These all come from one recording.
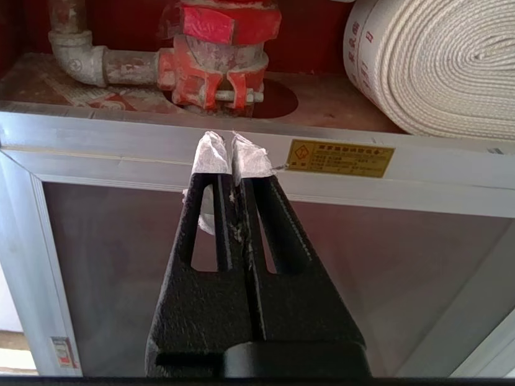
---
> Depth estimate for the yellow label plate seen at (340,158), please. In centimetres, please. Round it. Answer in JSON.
{"value_cm": 37}
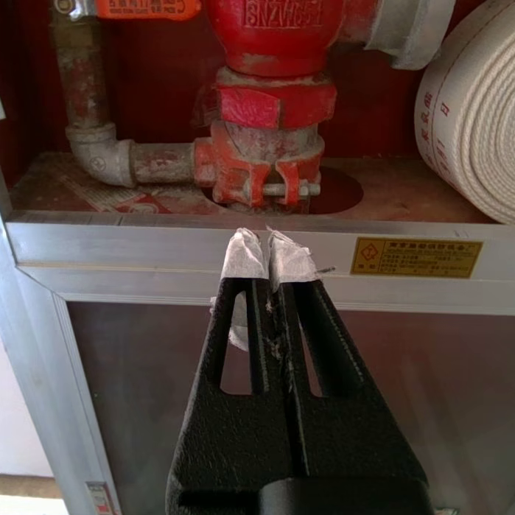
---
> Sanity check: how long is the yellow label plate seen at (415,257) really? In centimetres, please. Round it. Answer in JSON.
{"value_cm": 9}
